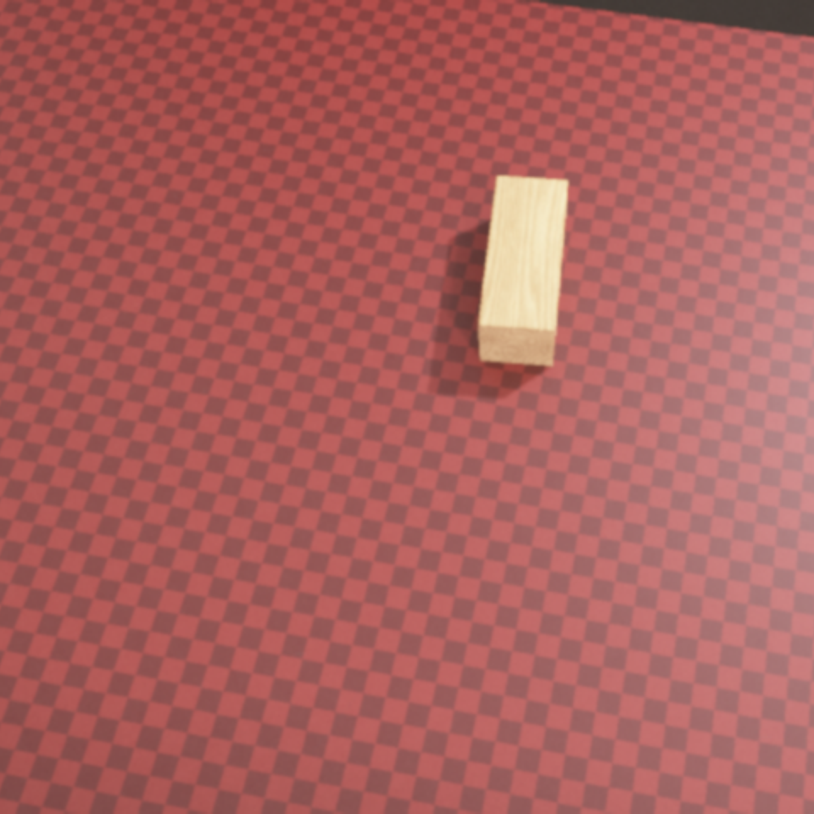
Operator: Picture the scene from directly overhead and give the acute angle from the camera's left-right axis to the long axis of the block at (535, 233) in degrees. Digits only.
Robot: 82
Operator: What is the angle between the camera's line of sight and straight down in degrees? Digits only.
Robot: 29
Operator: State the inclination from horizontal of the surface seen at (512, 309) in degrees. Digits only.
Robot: 0
